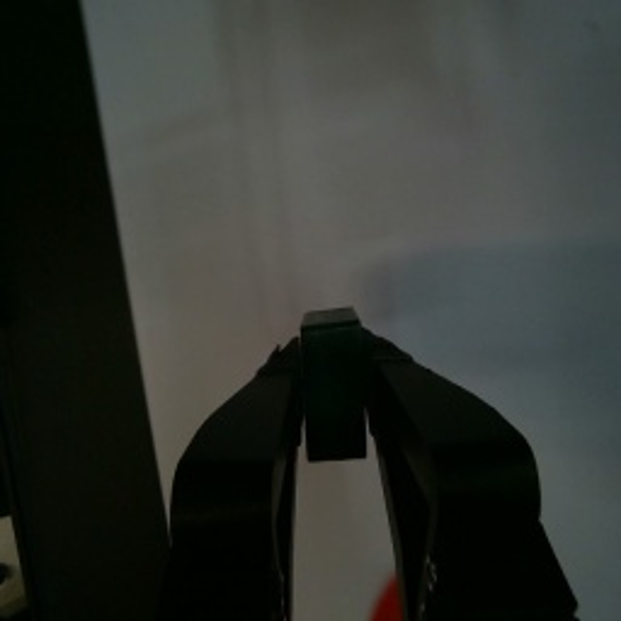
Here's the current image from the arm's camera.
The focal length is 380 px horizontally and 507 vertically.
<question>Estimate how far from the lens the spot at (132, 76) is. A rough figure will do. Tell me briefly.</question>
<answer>Estimated at 8 inches.</answer>
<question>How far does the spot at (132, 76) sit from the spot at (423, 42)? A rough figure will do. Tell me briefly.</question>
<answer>Around 6 inches.</answer>
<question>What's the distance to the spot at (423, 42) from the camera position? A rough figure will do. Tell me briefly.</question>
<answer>Its depth is about 7 inches.</answer>
